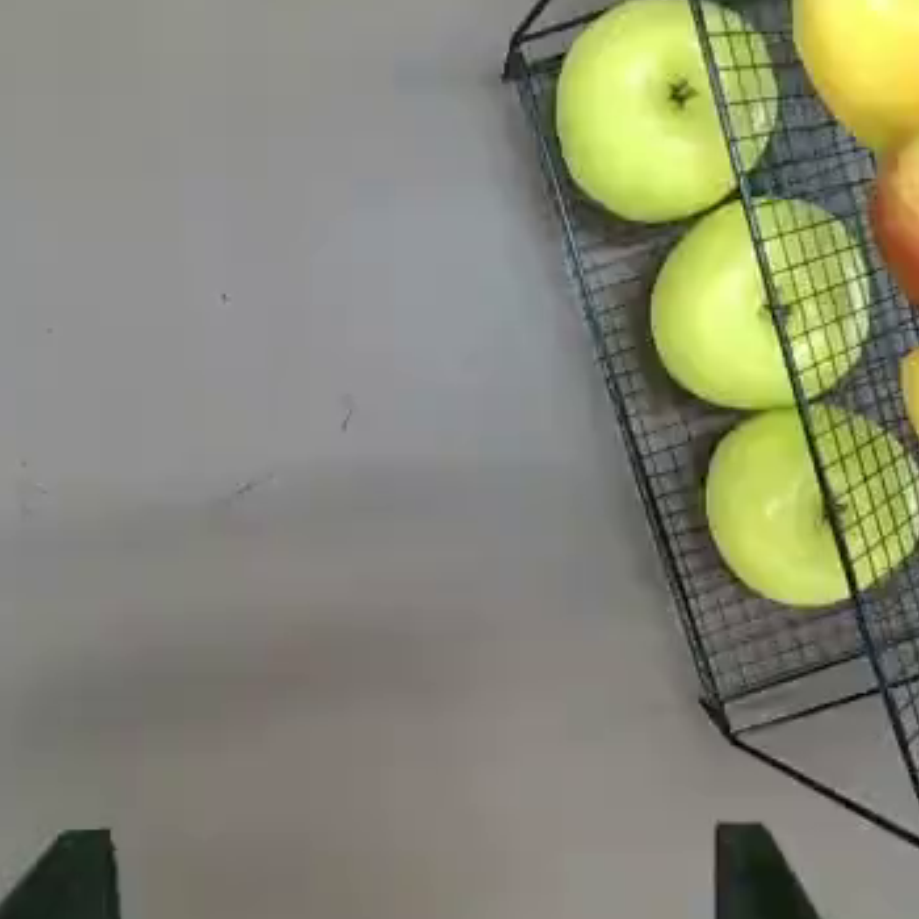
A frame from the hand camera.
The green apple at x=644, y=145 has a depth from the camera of 49 centimeters.
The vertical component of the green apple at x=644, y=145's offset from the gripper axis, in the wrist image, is 17 centimeters up.
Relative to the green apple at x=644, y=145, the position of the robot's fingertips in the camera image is lower.
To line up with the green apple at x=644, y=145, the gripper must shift right.
